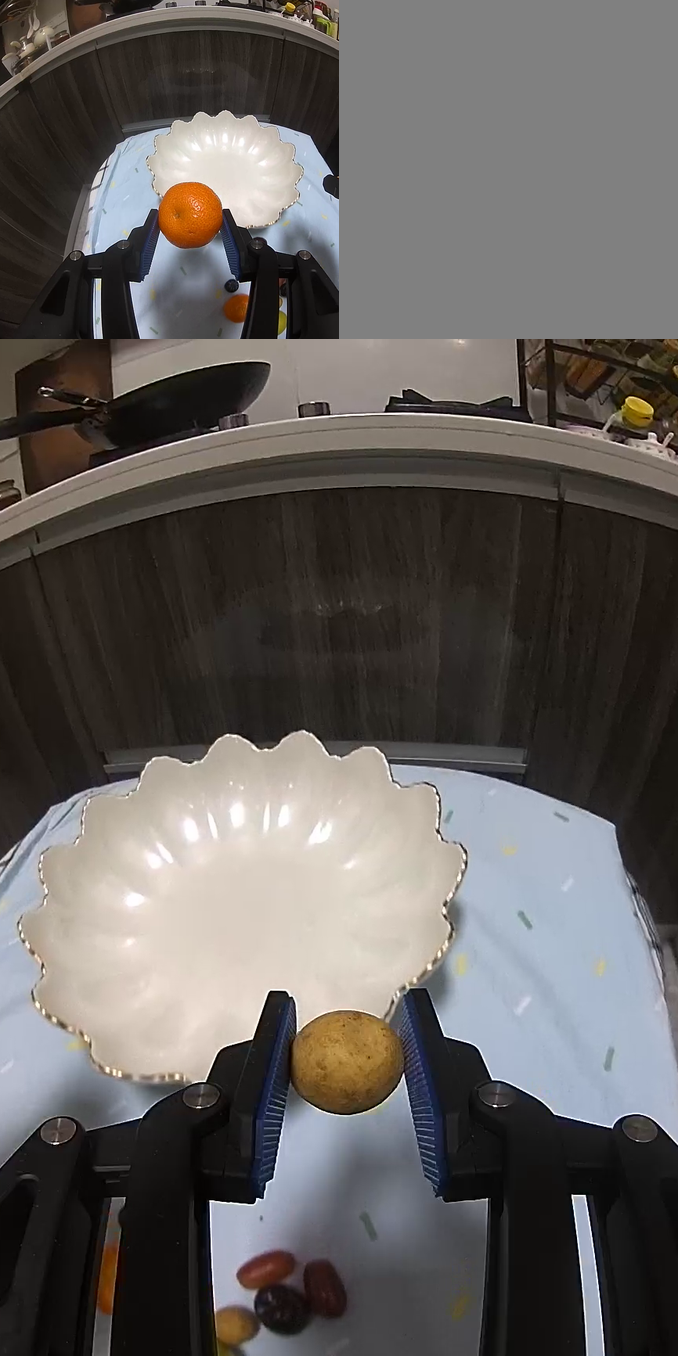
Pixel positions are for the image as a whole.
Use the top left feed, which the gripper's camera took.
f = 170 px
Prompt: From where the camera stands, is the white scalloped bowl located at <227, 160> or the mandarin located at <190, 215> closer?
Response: The mandarin.

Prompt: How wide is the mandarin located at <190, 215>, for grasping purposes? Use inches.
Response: Approximately 1.6 inches.

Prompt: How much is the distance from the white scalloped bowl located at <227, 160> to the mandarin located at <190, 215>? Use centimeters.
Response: Approximately 28.0 centimeters.

